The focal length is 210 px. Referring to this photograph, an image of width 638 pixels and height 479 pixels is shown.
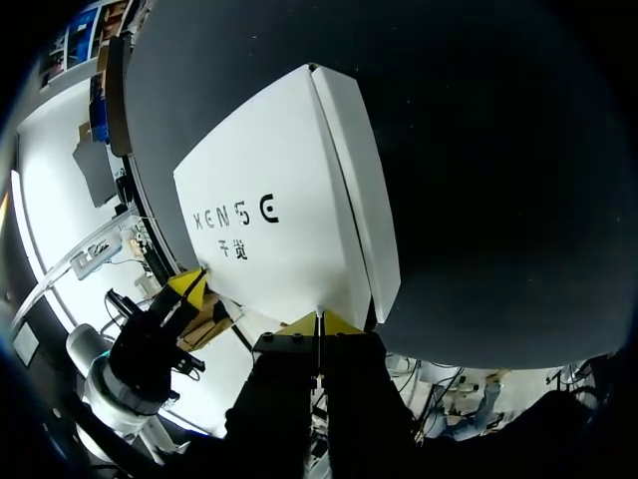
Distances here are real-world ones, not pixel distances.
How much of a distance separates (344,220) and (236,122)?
0.073 meters

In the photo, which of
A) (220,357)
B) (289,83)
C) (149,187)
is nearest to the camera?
(289,83)

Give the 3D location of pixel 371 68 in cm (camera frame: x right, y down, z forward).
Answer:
(2.6, -9.1, 8.2)

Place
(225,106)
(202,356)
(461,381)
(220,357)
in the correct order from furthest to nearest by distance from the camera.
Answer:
1. (220,357)
2. (202,356)
3. (461,381)
4. (225,106)

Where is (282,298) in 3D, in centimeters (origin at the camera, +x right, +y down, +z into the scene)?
(-2.3, 3.5, 12.0)

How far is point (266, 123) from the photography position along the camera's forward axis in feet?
0.255

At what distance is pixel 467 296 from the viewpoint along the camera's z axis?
115 mm

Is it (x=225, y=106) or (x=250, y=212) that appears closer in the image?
(x=250, y=212)

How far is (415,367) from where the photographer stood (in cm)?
93.1

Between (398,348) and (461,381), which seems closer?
(398,348)

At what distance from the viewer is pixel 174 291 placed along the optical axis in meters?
0.187

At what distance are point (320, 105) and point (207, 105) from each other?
170 mm

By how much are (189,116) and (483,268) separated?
1.032 feet

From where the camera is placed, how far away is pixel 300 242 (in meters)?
0.093

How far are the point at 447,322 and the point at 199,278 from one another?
0.777 ft

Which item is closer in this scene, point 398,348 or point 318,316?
point 318,316

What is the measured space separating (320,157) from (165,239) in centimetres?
65.9

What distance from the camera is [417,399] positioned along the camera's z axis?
43.99 inches

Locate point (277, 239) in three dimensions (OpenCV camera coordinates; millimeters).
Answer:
(-21, -1, 100)

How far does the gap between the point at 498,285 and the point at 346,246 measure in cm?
10.9

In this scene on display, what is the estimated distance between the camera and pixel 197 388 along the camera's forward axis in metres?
2.206

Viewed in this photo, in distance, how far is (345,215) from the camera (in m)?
0.080

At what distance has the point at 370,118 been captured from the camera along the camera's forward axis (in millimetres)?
99
